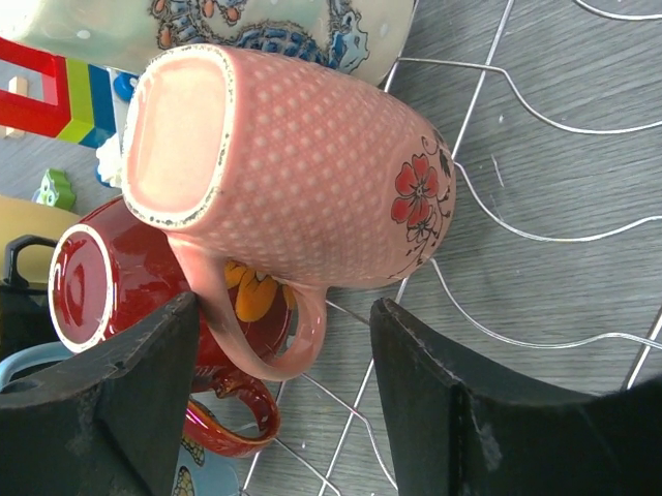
How far should the jaws open to grab the cup at [300, 188]? Round it. Reply in plain English.
=> The estimated width of the cup at [300, 188] is 0.10 meters.
how far is the cream mug at [345, 35] from the red mug at [117, 278] in real life
Round it. Reply in plain English.
=> A straight line from the red mug at [117, 278] to the cream mug at [345, 35] would be 0.13 meters long.
